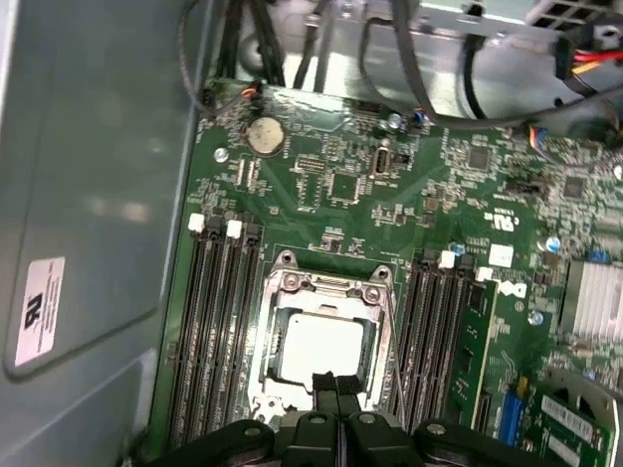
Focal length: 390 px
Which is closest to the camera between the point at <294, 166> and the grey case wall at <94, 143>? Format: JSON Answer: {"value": "grey case wall at <94, 143>"}
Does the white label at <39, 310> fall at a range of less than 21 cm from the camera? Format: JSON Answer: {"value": true}
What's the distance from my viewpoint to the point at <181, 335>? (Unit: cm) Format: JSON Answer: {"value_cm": 22}
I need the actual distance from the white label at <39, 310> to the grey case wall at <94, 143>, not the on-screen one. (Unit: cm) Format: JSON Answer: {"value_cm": 5}
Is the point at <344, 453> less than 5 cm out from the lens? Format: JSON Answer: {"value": false}
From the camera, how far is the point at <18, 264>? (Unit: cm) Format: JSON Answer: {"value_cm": 10}
